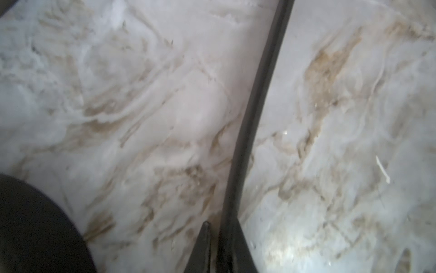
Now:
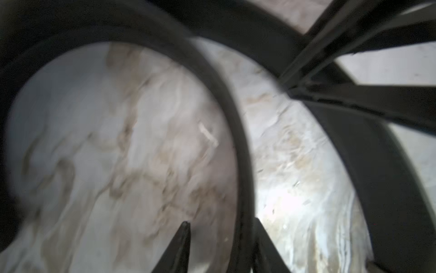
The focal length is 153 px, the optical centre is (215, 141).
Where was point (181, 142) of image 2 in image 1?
[355, 168]
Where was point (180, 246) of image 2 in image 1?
on the gripper
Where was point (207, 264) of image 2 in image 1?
out of view
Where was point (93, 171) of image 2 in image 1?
[270, 167]
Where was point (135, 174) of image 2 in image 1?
[305, 183]
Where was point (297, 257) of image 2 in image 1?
out of view
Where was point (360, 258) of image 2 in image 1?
out of view
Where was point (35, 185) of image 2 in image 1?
[218, 162]
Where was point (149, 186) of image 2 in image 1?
[316, 199]
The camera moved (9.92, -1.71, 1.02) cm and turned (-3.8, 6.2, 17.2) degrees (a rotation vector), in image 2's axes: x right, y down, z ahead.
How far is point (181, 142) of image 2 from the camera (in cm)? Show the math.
Same point in image 1: (355, 168)
Lens distortion: small
Corrected for the turn = (355, 168) rotated by (3.8, -6.2, -17.2) degrees = (327, 119)
Parallax in x = 327 - 181 = 146 px
Pixels from centre = 327 - 215 = 112 px
Depth = (focal length * move right - pixels from centre * move ahead) / parallax = (153 * 9.92 - 112 * 1.02) / 146 = (1517.76 - 114.24) / 146 = 1403.52 / 146 = 9.6 cm
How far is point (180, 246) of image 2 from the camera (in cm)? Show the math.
Same point in image 1: it moves with the camera, so can't triangulate
Depth ~ 6.8 cm
